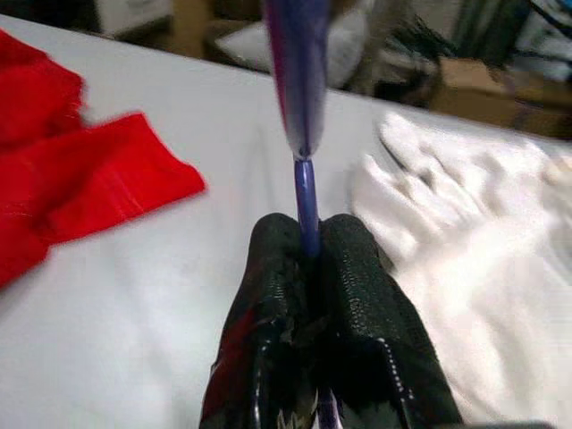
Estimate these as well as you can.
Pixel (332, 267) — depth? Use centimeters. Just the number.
7.1

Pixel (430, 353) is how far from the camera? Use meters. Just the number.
0.058

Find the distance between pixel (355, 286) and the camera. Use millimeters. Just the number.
64

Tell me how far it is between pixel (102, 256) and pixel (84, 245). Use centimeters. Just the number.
1.6

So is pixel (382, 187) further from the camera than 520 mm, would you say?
No.

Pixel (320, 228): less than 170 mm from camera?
Yes.

